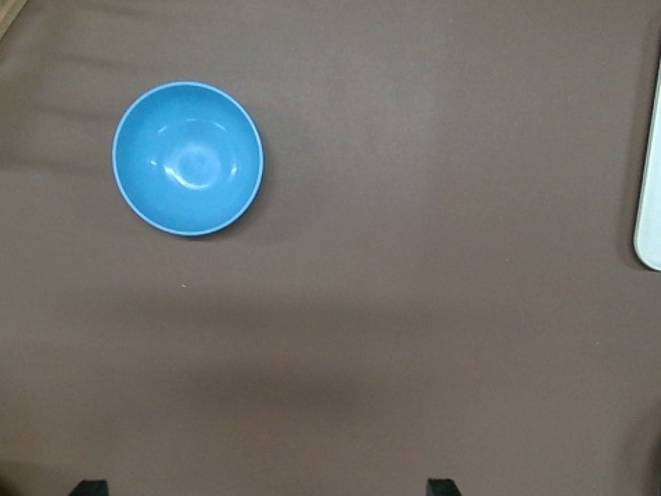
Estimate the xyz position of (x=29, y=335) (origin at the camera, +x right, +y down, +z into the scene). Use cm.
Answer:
(-31.4, 9.1, 53.7)

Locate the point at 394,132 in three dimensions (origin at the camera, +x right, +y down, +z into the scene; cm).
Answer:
(6.2, -11.3, 54.2)

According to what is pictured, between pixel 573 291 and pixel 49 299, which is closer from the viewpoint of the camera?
pixel 49 299

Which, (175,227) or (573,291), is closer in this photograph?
(175,227)

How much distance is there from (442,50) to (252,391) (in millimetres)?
392

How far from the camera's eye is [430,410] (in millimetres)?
572

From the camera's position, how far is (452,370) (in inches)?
22.41

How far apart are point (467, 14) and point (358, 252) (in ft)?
0.824

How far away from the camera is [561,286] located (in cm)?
56.9

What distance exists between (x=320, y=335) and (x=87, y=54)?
0.358 m

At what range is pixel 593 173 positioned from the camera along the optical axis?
0.560 meters

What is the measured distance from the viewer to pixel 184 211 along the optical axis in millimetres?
517

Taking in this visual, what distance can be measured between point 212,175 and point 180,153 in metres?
0.037

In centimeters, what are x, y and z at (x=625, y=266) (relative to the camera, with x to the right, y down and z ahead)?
(30.7, 2.0, 57.1)

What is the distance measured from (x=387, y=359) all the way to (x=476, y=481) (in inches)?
6.87

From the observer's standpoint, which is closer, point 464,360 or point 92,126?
point 92,126

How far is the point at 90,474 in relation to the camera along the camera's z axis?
21.83 inches

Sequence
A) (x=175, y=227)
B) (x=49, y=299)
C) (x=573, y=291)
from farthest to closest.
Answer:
(x=573, y=291)
(x=49, y=299)
(x=175, y=227)

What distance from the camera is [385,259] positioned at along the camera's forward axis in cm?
55.4

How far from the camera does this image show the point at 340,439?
1.865ft

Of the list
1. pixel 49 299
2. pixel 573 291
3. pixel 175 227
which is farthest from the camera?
pixel 573 291

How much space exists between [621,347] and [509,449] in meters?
0.162

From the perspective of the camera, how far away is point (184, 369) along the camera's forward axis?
55.1cm
